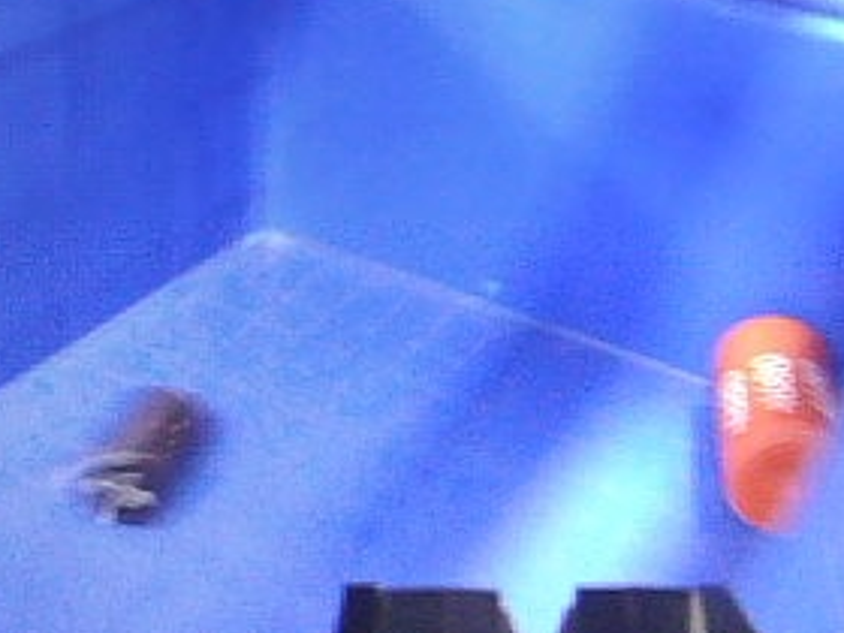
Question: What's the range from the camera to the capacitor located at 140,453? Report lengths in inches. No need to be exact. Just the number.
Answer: 20

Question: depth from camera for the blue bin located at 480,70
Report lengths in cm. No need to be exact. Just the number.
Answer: 59

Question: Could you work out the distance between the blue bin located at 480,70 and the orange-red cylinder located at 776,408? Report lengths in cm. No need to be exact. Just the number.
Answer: 18

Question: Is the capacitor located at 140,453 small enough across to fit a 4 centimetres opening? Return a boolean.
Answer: True

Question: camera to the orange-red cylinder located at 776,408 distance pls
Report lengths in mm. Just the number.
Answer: 523

